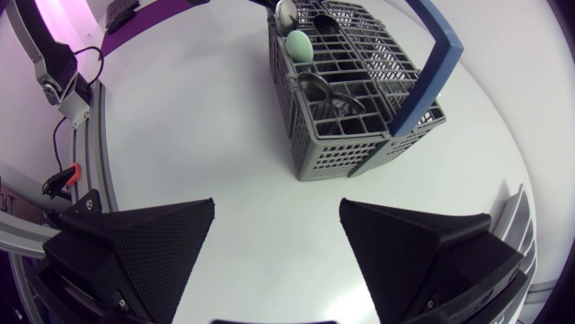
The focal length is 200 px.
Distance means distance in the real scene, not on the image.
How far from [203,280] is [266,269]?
7.9 cm

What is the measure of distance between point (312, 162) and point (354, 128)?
1.97 inches

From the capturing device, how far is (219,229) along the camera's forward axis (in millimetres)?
225

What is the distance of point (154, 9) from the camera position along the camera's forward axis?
468 mm

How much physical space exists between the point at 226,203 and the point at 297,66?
0.573 ft

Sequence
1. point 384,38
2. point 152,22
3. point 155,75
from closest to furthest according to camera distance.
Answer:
point 384,38
point 155,75
point 152,22

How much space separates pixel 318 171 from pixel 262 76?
0.19m

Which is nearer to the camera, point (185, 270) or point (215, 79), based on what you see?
point (185, 270)

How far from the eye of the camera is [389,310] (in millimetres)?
56

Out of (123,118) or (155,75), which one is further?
(155,75)

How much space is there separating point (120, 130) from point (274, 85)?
280 mm

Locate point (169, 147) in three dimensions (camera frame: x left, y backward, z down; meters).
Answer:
(0.160, -0.267, -0.007)

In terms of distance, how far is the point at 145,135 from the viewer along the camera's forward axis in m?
0.28

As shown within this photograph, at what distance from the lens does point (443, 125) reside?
0.961ft

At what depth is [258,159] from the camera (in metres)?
0.26

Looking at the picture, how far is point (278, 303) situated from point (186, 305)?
0.383ft

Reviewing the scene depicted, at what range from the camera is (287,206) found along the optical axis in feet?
0.78

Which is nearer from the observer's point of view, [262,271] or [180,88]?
[262,271]

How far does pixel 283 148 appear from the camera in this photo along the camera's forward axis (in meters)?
0.27

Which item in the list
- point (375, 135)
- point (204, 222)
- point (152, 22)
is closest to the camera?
point (204, 222)

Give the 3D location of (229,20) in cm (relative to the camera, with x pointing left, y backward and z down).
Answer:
(11.7, -39.9, -30.9)

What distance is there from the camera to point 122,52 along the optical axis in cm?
37.6

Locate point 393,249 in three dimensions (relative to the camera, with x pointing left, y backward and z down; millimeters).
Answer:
(-43, -62, 37)
